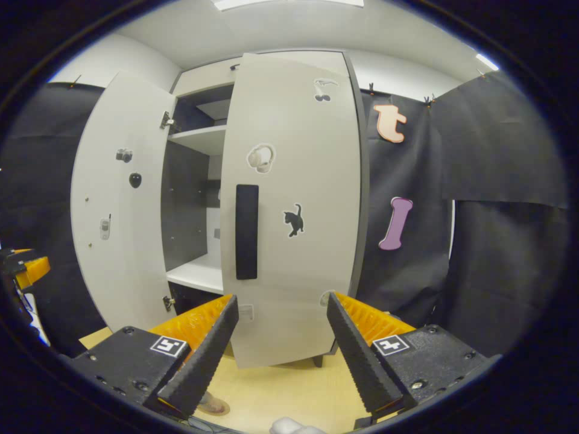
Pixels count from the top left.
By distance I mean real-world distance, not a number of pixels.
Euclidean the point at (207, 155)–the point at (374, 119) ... 34.6 in.
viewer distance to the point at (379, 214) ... 35.4 in.
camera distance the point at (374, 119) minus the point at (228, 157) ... 23.2 in.
